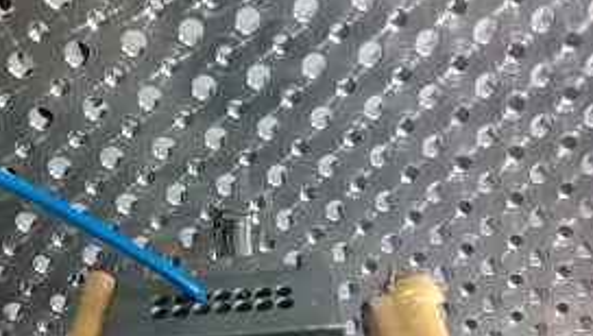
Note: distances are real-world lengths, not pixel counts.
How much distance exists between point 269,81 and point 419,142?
0.061m

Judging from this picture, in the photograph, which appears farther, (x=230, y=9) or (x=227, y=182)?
(x=227, y=182)

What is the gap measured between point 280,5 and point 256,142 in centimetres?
5.0

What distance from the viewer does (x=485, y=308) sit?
0.933 ft

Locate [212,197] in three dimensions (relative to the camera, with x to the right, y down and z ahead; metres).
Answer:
(-0.032, 0.011, 0.249)

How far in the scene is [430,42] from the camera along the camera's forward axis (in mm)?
231

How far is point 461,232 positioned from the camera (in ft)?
0.871

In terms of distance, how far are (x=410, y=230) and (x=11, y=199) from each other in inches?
6.09

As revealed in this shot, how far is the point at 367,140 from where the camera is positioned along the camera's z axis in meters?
0.245

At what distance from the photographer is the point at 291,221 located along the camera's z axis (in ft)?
0.847

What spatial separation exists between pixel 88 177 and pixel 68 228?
0.077ft

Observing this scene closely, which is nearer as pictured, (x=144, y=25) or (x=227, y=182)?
(x=144, y=25)

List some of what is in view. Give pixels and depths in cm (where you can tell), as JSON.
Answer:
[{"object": "connector", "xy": [225, 315]}, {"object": "stud", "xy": [234, 234], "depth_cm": 25.0}]

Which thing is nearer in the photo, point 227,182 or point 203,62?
point 203,62

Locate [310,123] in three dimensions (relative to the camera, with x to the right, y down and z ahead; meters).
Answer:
(0.005, -0.016, 0.240)

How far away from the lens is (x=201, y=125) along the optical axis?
23.6 cm

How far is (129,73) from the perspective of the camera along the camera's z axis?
0.225 m

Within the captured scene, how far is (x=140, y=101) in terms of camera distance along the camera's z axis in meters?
0.230
